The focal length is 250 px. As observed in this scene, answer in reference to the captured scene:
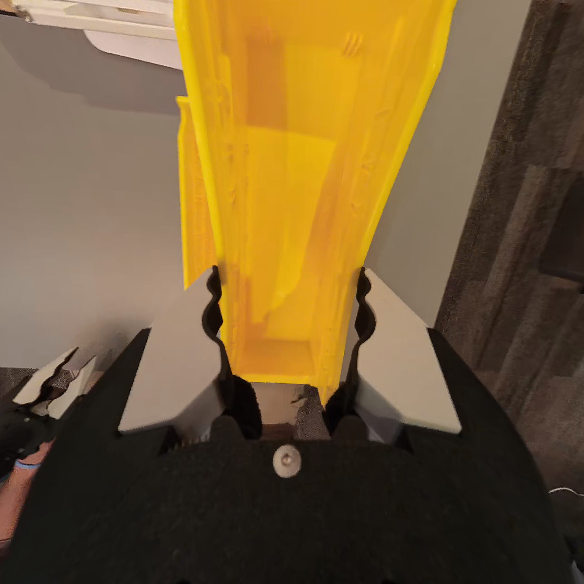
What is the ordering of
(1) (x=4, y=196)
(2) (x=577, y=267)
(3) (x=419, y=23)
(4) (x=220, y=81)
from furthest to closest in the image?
(2) (x=577, y=267)
(1) (x=4, y=196)
(4) (x=220, y=81)
(3) (x=419, y=23)

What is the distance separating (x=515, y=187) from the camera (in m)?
1.042

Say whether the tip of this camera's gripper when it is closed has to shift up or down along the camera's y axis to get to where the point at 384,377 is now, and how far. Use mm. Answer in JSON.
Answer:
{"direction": "down", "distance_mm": 40}

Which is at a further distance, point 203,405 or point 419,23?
point 419,23

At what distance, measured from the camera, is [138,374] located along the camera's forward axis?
2.84 inches

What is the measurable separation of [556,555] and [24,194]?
646 mm

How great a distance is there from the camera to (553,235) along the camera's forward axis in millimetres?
1107

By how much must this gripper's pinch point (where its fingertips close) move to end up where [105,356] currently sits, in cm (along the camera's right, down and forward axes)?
(-38.6, 14.9, 35.6)

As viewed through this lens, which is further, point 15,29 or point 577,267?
point 577,267

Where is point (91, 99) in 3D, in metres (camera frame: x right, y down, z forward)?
(-0.305, -0.293, 0.372)

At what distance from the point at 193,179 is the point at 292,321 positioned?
0.661ft

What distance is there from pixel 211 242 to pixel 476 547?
13.14 inches

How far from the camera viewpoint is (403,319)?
0.303ft

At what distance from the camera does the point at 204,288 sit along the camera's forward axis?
0.110m

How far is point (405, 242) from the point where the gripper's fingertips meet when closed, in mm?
387

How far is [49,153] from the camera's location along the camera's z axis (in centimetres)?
39.2

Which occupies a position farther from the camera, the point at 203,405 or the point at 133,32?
the point at 133,32

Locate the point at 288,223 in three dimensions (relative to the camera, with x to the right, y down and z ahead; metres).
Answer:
(-0.004, -0.067, 0.239)

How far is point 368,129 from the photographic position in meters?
0.152

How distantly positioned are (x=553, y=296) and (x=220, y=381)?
68.24 inches

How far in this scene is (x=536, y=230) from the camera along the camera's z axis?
1.102 meters

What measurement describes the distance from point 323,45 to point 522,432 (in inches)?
84.82

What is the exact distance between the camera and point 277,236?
0.805ft

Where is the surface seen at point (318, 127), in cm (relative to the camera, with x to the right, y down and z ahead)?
(2.1, -13.3, 19.8)

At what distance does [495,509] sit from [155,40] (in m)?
0.556

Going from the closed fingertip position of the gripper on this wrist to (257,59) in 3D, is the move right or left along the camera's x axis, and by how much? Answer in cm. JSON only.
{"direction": "left", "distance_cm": 2.4}

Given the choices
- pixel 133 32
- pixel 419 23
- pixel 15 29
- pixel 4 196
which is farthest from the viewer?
pixel 4 196
